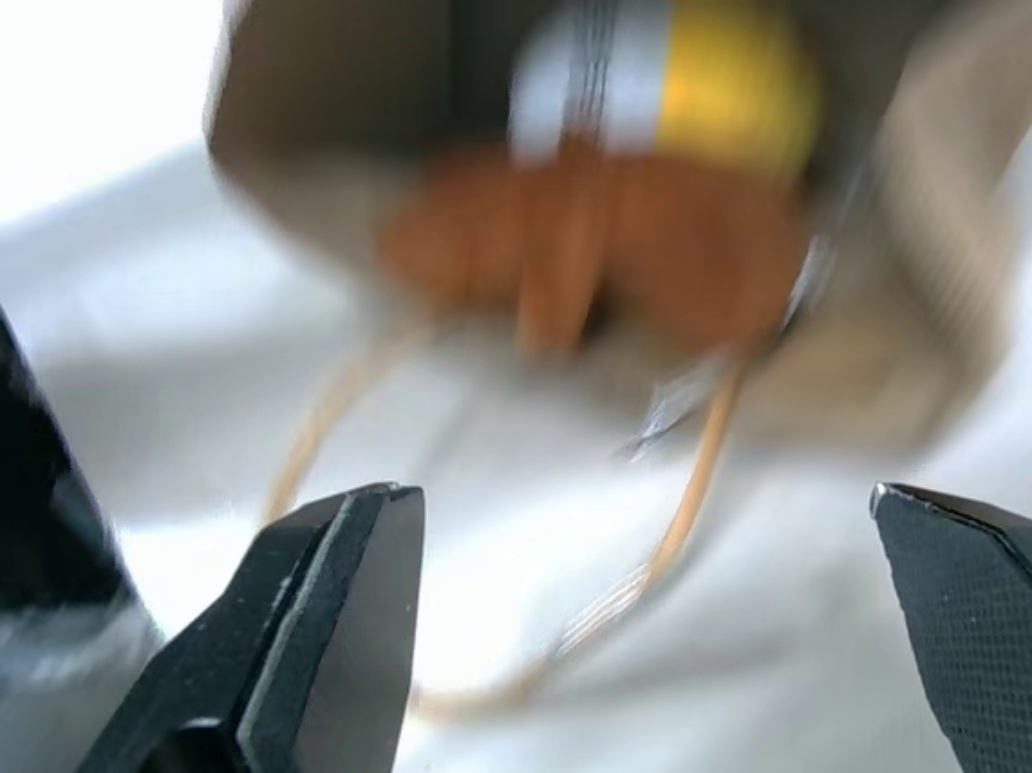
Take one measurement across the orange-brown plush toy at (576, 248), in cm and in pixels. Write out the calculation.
Physical size ≈ 9.2 cm
Opposite edges: (394, 217), (793, 285)
Size in pixels = sqrt((793 - 394)^2 + (285 - 217)^2) = 405 px
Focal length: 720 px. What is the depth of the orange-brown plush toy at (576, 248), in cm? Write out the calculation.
Depth = focal length * physical size / size in pixels = 720 * 9.2 / 405 = 16.4 cm
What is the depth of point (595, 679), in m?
0.14
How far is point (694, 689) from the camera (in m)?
0.14
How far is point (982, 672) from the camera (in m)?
0.08
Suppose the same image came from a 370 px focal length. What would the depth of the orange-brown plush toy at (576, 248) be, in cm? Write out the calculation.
Depth = focal length * physical size / size in pixels = 370 * 9.2 / 405 = 8.4 cm
